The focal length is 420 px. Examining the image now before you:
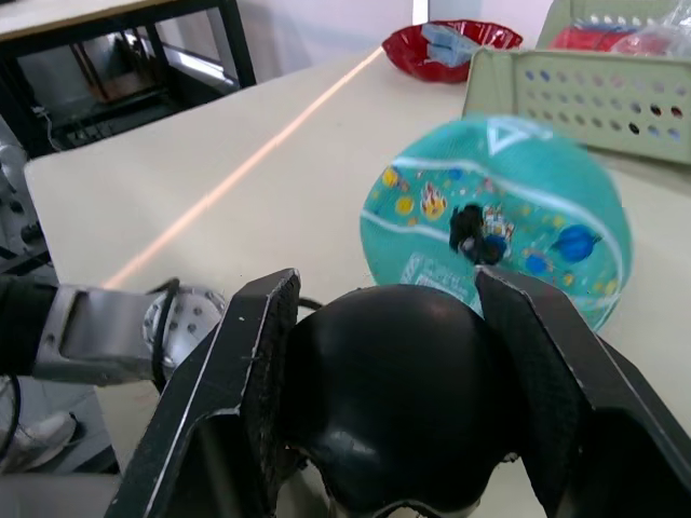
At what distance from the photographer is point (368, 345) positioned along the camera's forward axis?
7.4 centimetres

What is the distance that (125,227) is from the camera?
0.497m

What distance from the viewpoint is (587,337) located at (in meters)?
0.064

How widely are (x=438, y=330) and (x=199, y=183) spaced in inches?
20.72

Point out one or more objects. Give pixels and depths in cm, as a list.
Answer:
- ball (539,215): 23.8 cm
- black handle (395,400): 6.7 cm

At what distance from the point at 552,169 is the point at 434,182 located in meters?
0.077

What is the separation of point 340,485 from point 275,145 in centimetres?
57.7

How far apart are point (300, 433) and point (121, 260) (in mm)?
447

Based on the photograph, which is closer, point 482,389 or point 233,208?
point 482,389

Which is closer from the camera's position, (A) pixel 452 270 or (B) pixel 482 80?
(A) pixel 452 270

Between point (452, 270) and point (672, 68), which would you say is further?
point (672, 68)

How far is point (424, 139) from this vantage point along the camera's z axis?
0.946 ft

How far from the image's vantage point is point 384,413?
66 mm

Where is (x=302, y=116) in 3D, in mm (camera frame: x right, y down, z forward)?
(-66, -214, 660)

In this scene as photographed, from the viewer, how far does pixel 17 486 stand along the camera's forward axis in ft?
1.219

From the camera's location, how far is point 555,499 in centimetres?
6.3

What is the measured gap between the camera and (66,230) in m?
0.505

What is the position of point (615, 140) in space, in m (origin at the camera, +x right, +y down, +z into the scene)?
(0.298, -0.123, 0.457)
